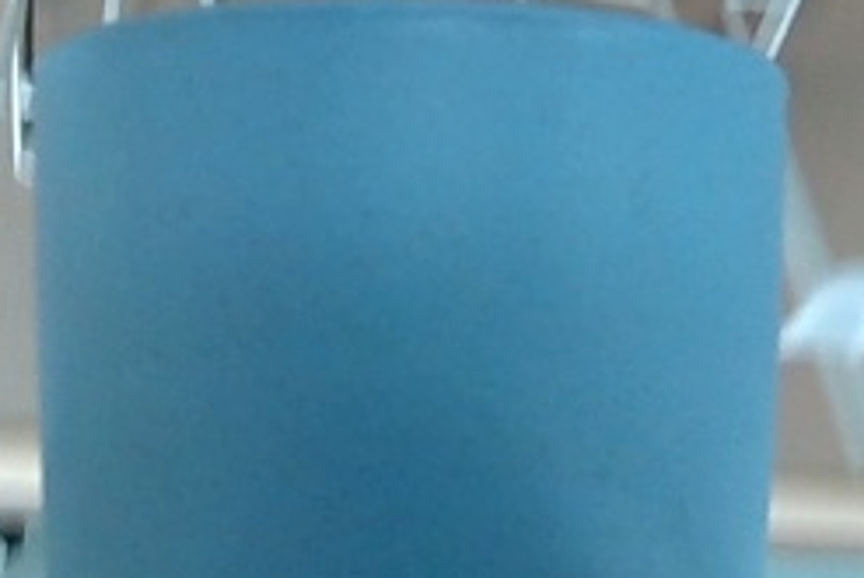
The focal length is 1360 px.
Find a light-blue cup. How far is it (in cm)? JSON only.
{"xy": [411, 278], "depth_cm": 9.2}
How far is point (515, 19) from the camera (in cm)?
9.2
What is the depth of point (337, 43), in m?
0.091
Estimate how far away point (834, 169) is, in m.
0.489
